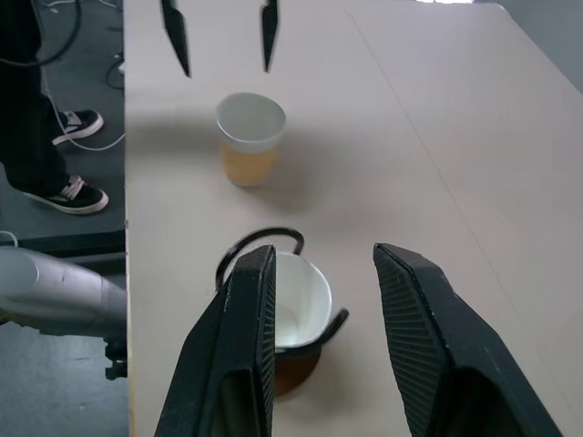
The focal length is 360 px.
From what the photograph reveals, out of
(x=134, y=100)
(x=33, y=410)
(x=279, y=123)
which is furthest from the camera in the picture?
(x=33, y=410)

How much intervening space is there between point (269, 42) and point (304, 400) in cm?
31.3

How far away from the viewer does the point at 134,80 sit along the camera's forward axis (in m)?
0.480

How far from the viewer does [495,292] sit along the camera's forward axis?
39.6 cm

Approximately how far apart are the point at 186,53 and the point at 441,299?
31.1cm

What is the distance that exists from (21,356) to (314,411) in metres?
1.006

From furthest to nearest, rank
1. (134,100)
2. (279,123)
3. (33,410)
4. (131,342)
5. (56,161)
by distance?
(56,161)
(33,410)
(134,100)
(279,123)
(131,342)

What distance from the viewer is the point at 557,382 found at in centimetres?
35.5

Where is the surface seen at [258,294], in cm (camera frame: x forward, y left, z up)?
(7.1, 0.6, -1.5)

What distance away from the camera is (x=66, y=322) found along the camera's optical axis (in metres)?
0.458

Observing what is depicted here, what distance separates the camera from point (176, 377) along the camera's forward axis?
0.195 ft

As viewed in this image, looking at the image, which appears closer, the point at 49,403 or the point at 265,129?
the point at 265,129

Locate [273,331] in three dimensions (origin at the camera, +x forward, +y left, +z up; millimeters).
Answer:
(79, 3, -25)

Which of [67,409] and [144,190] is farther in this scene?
[67,409]

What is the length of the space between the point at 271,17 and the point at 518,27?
0.747 meters

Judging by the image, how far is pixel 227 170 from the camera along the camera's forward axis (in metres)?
0.407

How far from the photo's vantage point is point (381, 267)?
0.319ft

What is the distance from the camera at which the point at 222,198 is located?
15.77 inches

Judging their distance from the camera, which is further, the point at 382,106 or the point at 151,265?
the point at 382,106

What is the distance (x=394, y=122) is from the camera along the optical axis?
20.47 inches

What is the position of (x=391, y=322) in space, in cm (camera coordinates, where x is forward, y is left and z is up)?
(8.8, -2.6, -2.6)

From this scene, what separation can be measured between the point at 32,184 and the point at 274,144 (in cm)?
104.8

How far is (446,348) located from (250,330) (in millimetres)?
34
